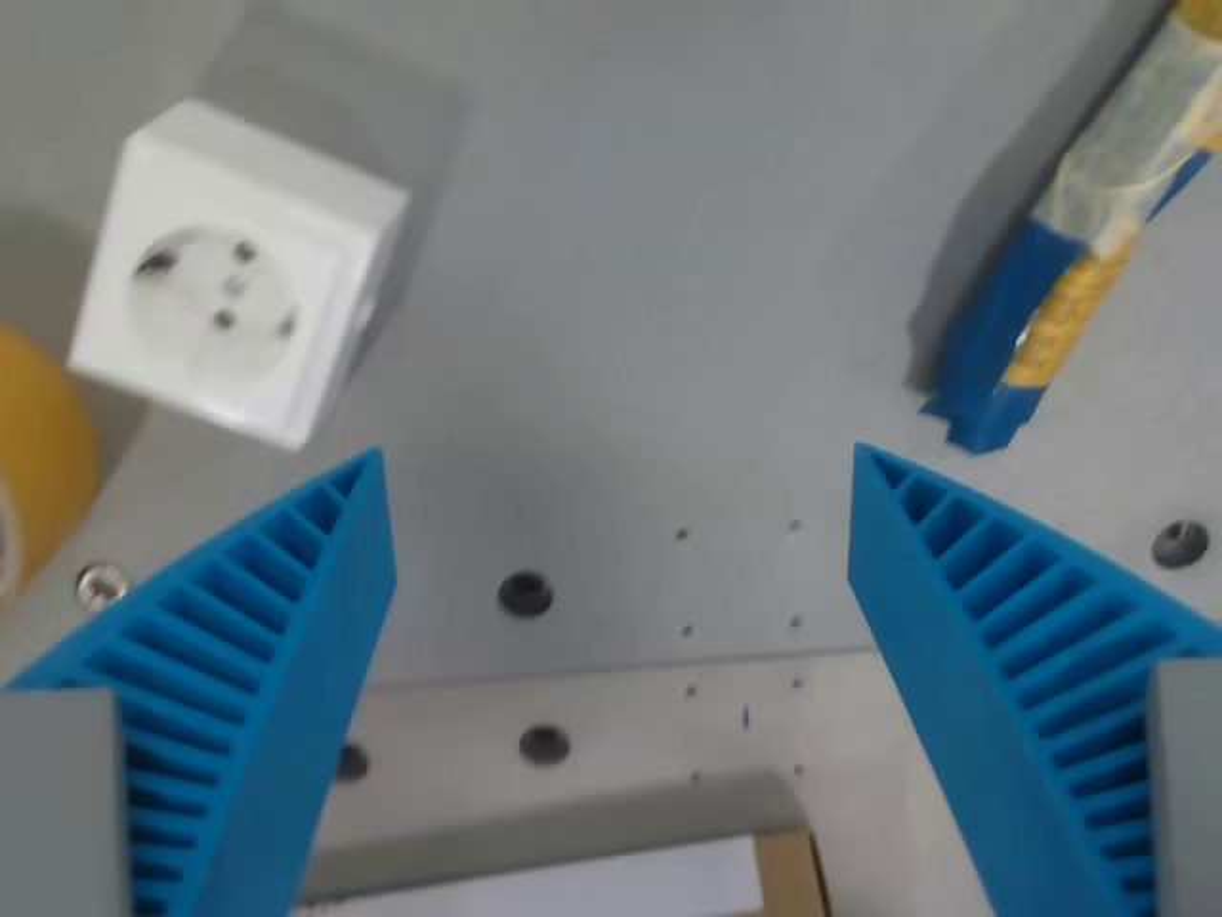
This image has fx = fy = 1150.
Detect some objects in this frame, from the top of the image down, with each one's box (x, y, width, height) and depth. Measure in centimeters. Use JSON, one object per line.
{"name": "blue and yellow tape bundle", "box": [924, 0, 298, 453], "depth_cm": 28.6}
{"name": "white power socket", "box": [69, 101, 340, 348], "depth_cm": 29.7}
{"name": "yellow tape roll", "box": [0, 327, 99, 282], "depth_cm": 32.8}
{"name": "metal screw", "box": [1151, 520, 58, 49], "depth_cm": 37.5}
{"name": "metal screw", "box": [76, 562, 56, 51], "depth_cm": 37.7}
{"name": "metal screw", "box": [498, 571, 56, 48], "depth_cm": 37.9}
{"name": "metal screw", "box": [519, 724, 52, 44], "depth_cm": 40.5}
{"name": "metal screw", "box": [336, 743, 34, 40], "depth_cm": 40.7}

